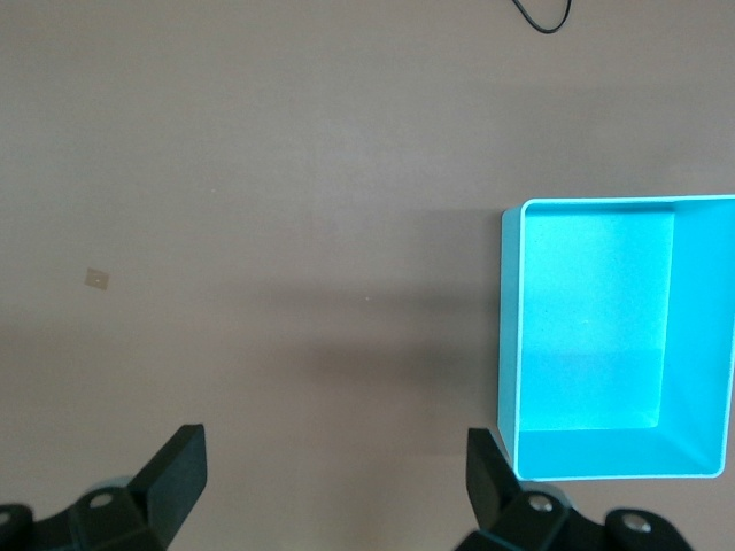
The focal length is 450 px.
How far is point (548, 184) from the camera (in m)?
0.56
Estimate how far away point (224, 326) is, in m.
0.59
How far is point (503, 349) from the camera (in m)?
0.56
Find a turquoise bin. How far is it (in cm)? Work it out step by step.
Location: (618, 286)
Edge pixels: (616, 199), (616, 478)
Apparent span = 478 − 199 = 279 px
Physical span ≈ 33.5 cm
Depth = focal length × physical span ÷ apparent span = 450 × 33.5 ÷ 279 = 54.0 cm
